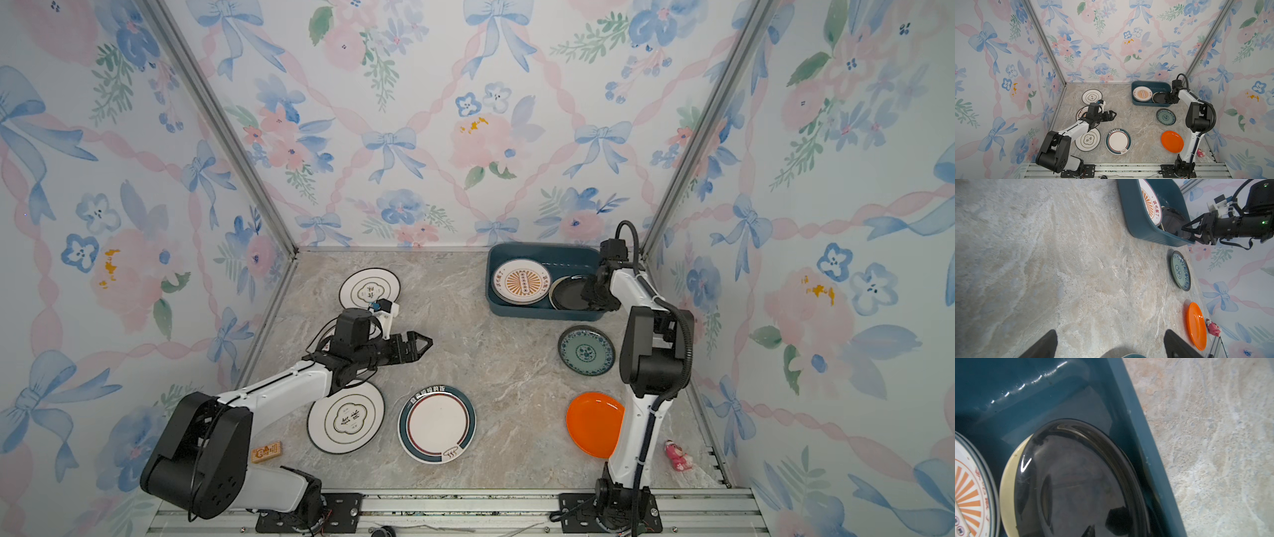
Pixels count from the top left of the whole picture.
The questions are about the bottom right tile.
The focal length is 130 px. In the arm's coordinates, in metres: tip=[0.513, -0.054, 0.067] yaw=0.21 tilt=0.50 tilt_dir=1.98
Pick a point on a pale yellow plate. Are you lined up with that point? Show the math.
Pale yellow plate: pixel (1009, 485)
Going straight down, the gripper lands at: (1127, 509)
Offset right in the picture ≈ -0.125 m
Offset up in the picture ≈ 0.027 m
Picture right, in the arm's axes = (cos(yaw), sin(yaw)) = (cos(0.21), sin(0.21)) = (0.978, 0.208)
Picture up, in the arm's axes = (-sin(yaw), cos(yaw)) = (-0.208, 0.978)
Move = offset right · picture right + offset up · picture up = -0.125 · (0.978, 0.208) + 0.027 · (-0.208, 0.978) = (-0.128, 0.000) m
Target = tip + move = (0.513, -0.054) + (-0.128, 0.000) = (0.385, -0.054) m
Distance to move = √((-0.128)² + 0.000²) = 0.128 m
Lined up (within 0.02 m)? 0.128 ≥ 0.02, so no
